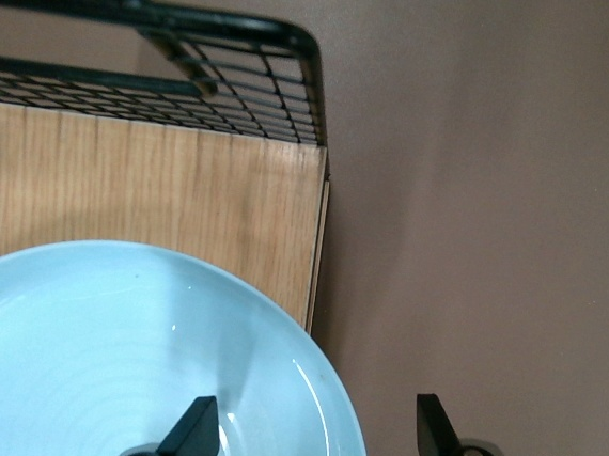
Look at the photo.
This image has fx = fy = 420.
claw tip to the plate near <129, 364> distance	7.4 centimetres
